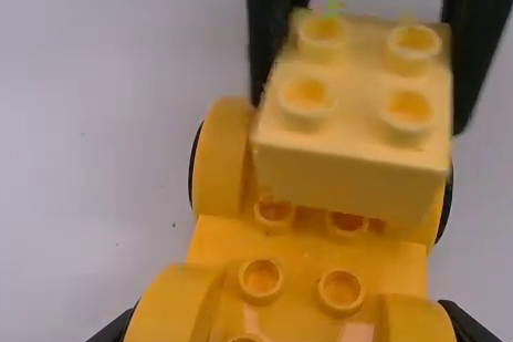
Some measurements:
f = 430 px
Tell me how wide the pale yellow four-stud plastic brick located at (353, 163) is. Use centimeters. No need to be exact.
approximately 3 centimeters

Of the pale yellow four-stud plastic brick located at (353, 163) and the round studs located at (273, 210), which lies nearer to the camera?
the pale yellow four-stud plastic brick

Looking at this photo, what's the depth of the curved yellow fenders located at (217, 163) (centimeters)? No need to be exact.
approximately 10 centimeters

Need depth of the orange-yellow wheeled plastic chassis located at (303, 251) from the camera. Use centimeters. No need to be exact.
approximately 9 centimeters

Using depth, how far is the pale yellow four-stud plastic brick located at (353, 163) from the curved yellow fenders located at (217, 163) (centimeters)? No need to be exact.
approximately 3 centimeters

